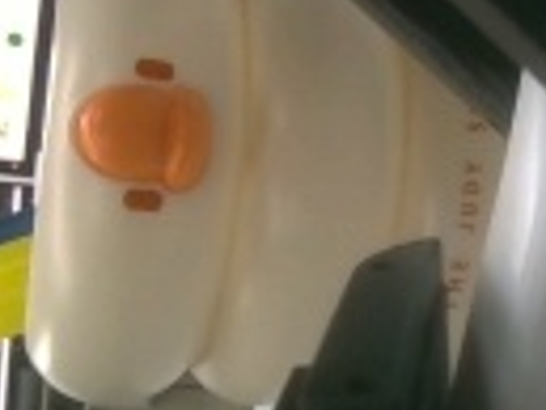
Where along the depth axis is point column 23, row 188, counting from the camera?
185.0 cm
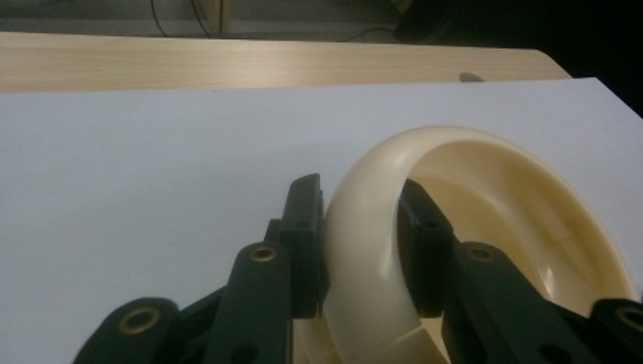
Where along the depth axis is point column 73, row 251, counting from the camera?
17.7 cm
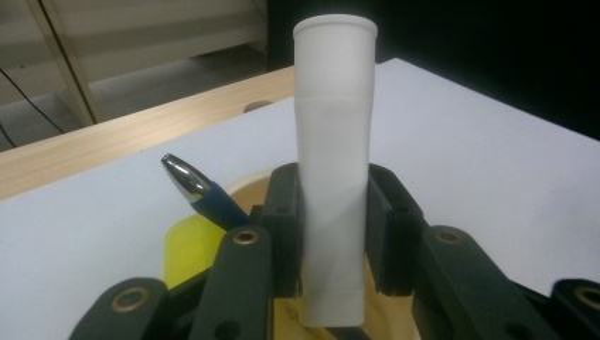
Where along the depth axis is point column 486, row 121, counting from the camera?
36.5 cm
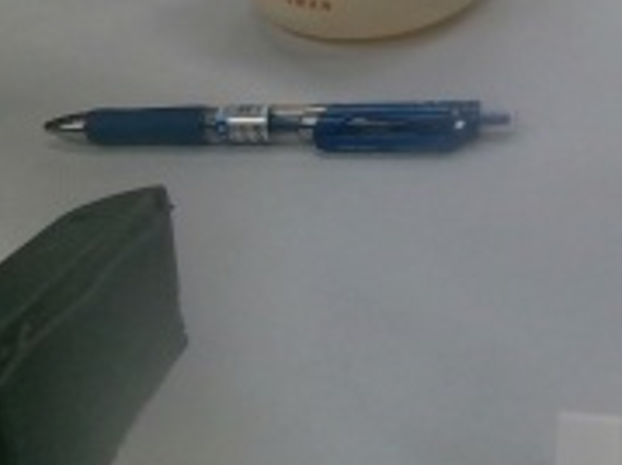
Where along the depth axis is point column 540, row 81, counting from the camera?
23.3 cm
